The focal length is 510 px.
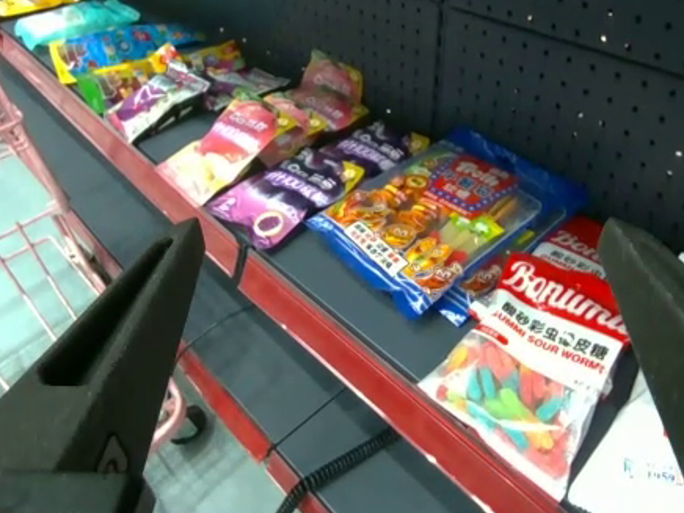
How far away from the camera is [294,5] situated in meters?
0.766

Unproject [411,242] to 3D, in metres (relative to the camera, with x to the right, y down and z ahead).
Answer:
(0.068, -0.013, 0.492)

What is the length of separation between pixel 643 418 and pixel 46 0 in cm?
132.0

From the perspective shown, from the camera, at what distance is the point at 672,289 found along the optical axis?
98mm

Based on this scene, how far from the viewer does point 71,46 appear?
34.15 inches

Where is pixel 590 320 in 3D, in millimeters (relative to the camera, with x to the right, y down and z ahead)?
(196, 51, 400)

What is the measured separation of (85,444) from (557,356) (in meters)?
0.387

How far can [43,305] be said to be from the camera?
111.0cm

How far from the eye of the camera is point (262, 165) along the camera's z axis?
0.645m

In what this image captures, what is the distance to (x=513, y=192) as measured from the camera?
53.3cm

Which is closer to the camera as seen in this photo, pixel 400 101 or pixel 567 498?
pixel 567 498

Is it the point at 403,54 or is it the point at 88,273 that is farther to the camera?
the point at 88,273

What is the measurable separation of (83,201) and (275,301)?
3.153ft

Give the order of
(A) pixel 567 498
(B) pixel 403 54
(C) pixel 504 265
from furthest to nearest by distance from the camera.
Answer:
(B) pixel 403 54
(C) pixel 504 265
(A) pixel 567 498

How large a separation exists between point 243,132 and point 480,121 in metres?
0.290

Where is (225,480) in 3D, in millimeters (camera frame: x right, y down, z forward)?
(-194, 379, 881)

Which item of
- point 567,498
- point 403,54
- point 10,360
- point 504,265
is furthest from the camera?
point 10,360

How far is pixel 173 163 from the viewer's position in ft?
2.180

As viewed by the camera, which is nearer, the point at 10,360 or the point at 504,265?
the point at 504,265

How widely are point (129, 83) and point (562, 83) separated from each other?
2.076 ft

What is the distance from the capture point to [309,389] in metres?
0.896

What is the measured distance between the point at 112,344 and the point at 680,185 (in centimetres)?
52.3

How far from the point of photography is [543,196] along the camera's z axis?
0.531 m
